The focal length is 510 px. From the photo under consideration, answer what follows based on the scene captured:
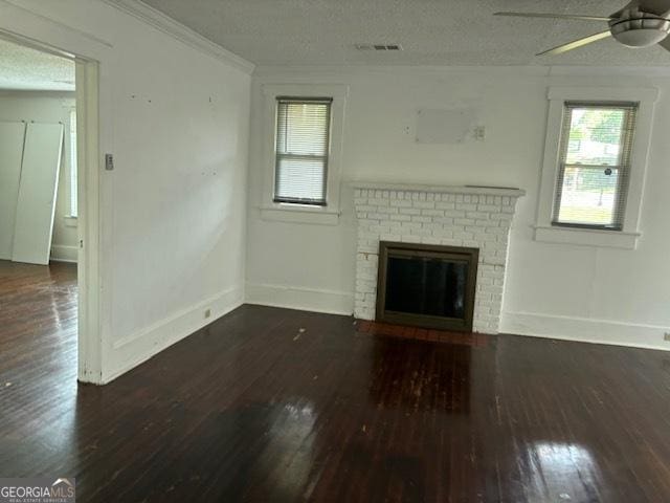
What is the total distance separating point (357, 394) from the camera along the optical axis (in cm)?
341

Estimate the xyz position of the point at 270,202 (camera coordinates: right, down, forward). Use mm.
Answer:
(-680, -514, 5418)

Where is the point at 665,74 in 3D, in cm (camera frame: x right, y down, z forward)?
(285, -152, 443)

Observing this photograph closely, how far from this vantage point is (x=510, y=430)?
3.02 metres

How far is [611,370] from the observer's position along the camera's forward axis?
4090 millimetres

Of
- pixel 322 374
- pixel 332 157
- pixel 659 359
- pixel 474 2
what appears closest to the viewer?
pixel 474 2

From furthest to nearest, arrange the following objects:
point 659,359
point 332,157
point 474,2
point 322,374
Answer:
point 332,157 → point 659,359 → point 322,374 → point 474,2

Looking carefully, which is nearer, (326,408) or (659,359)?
(326,408)

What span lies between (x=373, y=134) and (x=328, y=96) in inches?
23.1

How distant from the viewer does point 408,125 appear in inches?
197

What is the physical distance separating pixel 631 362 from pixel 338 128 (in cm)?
337

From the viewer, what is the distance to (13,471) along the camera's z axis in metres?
2.38

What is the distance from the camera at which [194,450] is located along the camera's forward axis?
2635 mm

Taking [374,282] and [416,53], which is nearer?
[416,53]

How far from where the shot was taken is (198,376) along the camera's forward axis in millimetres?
3568

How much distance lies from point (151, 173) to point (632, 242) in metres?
4.15

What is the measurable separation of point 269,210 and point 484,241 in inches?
86.8

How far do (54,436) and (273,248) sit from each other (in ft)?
10.1

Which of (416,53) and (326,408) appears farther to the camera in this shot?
(416,53)

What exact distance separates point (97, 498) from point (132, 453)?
1.22ft

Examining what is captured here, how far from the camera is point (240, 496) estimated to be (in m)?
2.28

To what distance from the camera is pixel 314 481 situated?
7.92 ft

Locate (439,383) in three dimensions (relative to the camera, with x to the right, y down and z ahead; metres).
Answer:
(0.75, 0.94, 3.69)
